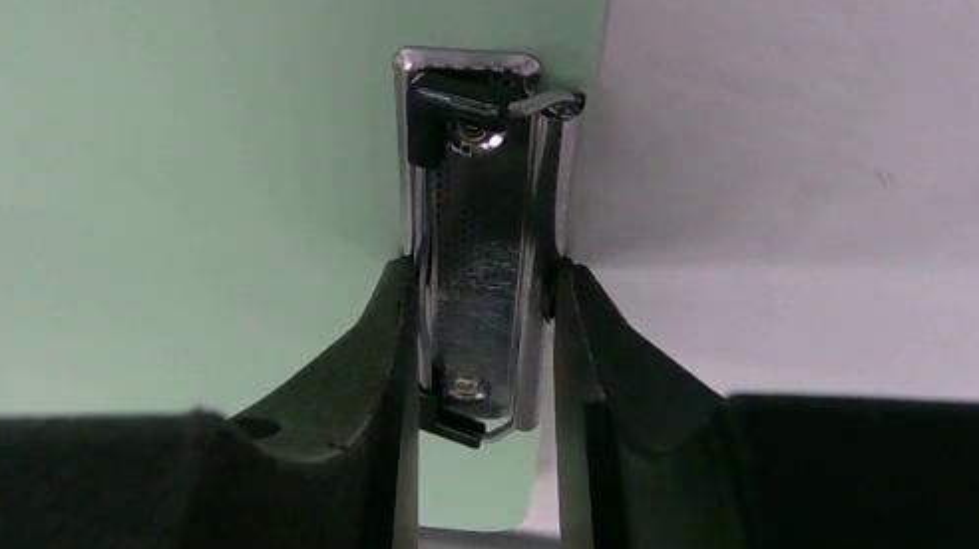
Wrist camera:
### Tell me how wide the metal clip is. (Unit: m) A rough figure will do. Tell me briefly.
About 0.03 metres, judging by the image.

